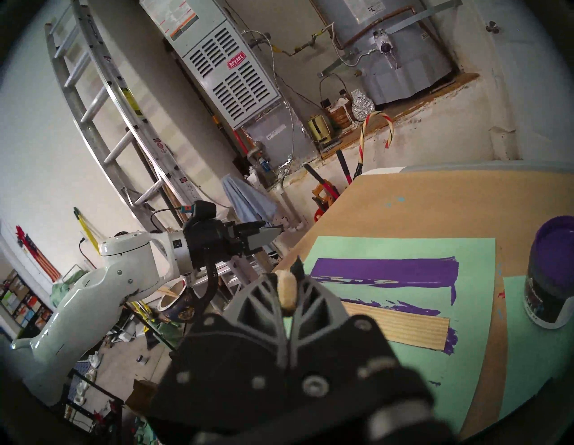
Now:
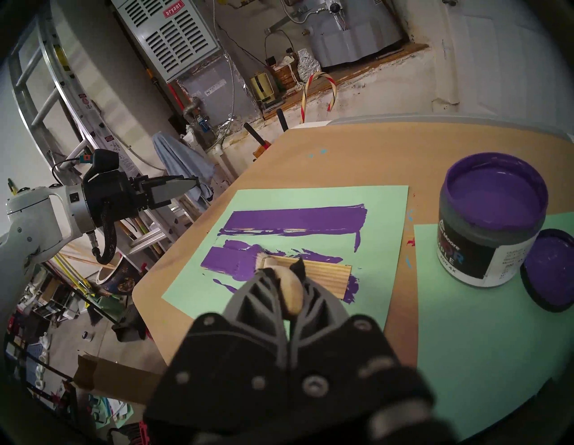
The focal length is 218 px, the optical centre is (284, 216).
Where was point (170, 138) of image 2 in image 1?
[237, 179]
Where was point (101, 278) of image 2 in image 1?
[163, 305]
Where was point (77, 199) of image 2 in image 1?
[180, 245]
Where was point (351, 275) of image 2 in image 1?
[449, 328]
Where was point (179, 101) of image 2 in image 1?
[243, 145]
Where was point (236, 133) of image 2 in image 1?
[295, 172]
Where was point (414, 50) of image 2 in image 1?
[466, 80]
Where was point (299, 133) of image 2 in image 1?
[372, 180]
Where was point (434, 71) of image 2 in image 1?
[488, 100]
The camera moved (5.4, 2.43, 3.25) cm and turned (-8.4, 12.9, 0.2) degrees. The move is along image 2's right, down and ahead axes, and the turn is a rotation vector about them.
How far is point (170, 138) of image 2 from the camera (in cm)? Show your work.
In image 1: (237, 179)
Lens distortion: small
Corrected for the turn = (237, 179) rotated by (8.4, -12.9, -0.2) degrees = (179, 141)
Parallax in x = 179 − 170 = 9 px, too small to triangulate
Depth by eye ≈ 102.6 cm
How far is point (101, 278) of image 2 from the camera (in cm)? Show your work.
In image 1: (163, 305)
Lens distortion: too large to triangulate
Depth by eye ≈ 159.3 cm
